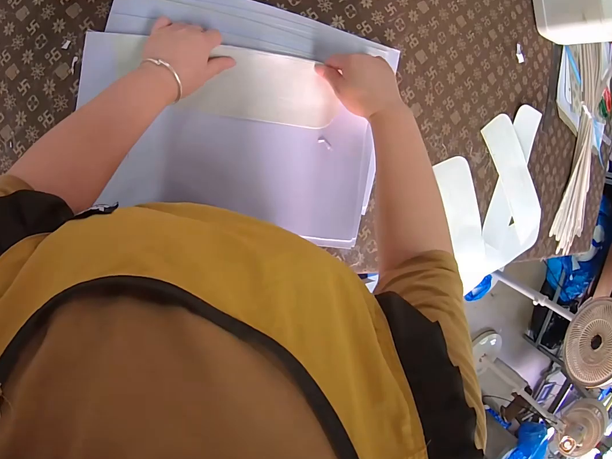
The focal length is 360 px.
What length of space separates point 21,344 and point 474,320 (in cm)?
214.0

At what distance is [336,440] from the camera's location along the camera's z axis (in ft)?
0.608

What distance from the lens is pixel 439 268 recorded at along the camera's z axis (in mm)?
351

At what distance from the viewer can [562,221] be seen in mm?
787

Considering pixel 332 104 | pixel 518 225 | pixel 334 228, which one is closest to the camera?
pixel 332 104

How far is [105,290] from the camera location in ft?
0.572

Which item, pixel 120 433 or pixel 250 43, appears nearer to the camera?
pixel 120 433

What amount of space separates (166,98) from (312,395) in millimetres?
327

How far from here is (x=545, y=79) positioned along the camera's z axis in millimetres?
641

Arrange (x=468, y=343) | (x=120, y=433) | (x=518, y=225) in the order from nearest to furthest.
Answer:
(x=120, y=433) → (x=468, y=343) → (x=518, y=225)

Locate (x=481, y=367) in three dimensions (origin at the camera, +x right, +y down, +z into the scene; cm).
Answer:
(113.5, 90.0, 194.5)

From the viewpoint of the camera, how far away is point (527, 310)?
6.588 ft

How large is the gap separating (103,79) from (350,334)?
0.416 meters

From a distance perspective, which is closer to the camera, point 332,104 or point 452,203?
point 332,104

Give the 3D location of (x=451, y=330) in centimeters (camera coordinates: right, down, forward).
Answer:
(13.1, 9.2, 28.9)

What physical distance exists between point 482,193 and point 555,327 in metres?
2.002

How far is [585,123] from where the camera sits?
2.338ft

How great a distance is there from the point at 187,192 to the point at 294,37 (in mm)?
270

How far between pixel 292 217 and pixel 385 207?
159 millimetres

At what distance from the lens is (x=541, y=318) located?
194.7cm

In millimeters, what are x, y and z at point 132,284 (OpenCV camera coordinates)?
(-98, 34, 184)

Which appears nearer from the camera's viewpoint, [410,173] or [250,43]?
[410,173]

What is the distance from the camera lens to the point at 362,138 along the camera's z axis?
1.707ft
